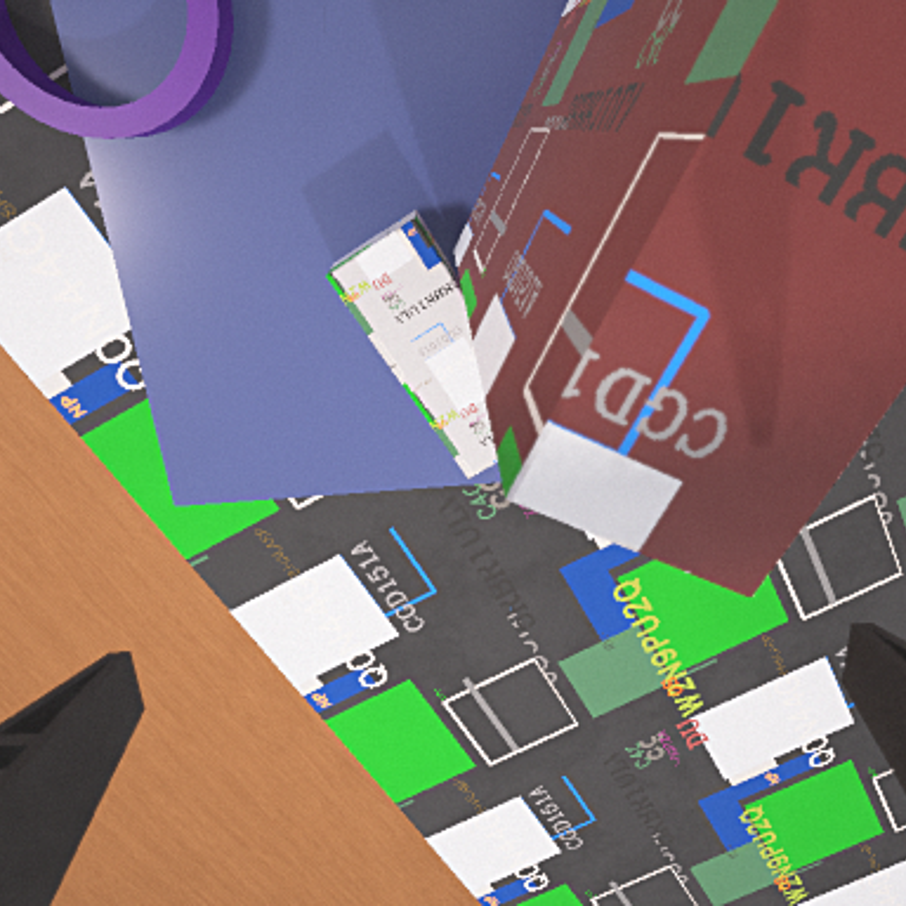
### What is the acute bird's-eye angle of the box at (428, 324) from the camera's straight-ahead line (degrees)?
29 degrees

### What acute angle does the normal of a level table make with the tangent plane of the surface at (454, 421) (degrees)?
90 degrees

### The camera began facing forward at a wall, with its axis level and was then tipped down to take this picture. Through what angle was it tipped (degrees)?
66 degrees

